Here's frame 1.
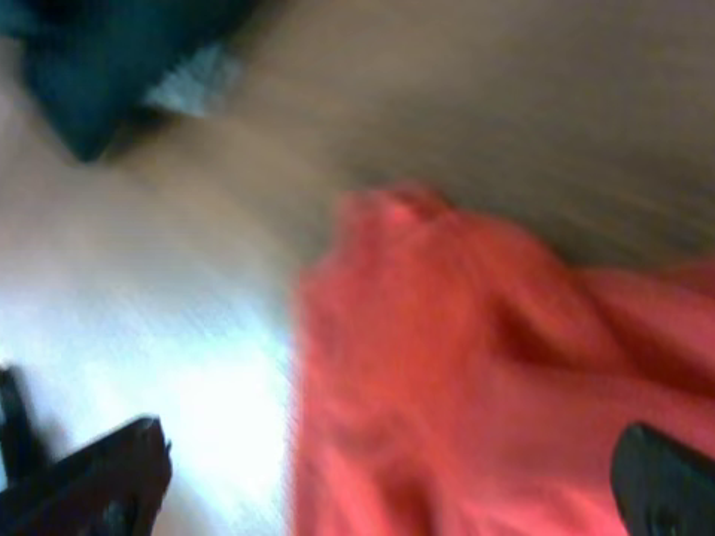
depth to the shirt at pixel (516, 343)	0.16 m
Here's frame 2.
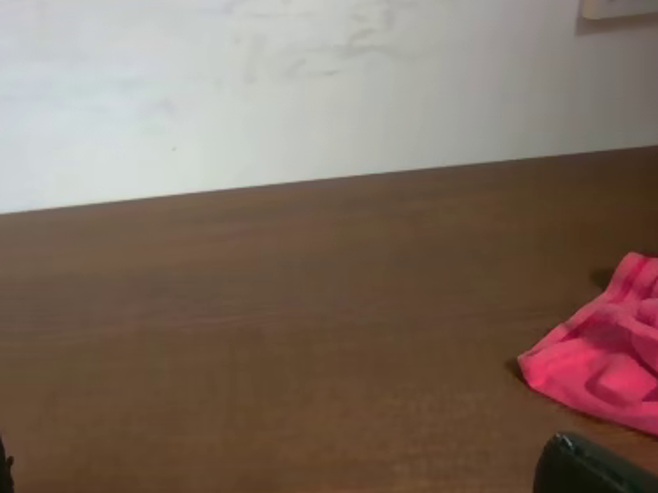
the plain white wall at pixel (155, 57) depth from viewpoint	0.56 m
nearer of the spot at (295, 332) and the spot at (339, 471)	the spot at (339, 471)
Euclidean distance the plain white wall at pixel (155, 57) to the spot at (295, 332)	0.33 m
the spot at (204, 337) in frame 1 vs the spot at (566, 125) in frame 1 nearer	the spot at (566, 125) in frame 1
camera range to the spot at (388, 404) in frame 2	0.34 m
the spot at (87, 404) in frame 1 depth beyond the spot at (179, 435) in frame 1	0.08 m
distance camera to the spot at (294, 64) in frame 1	0.32 m
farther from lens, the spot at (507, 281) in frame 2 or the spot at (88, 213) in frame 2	the spot at (88, 213) in frame 2
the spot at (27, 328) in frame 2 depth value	0.42 m
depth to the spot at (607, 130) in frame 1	0.18 m
